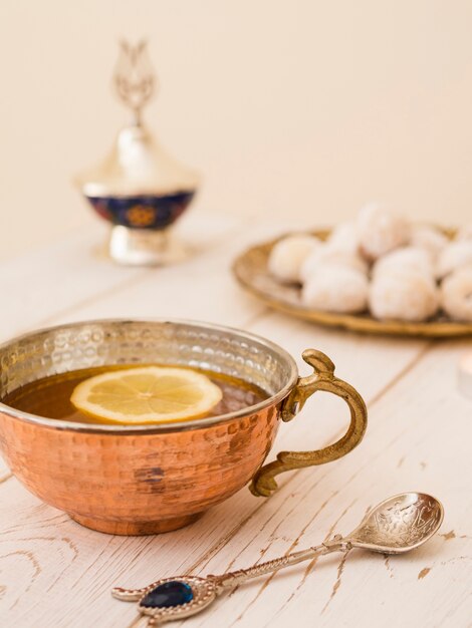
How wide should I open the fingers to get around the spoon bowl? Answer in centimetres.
Somewhere near 2.0 cm.
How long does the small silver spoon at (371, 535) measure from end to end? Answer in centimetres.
Around 11.6 cm, longest side.
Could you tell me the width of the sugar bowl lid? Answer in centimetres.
Around 7.4 cm, I'd say.
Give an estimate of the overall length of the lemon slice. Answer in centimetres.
About 5.4 cm, I think.
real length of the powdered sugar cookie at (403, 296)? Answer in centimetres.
It measures roughly 3.5 cm.
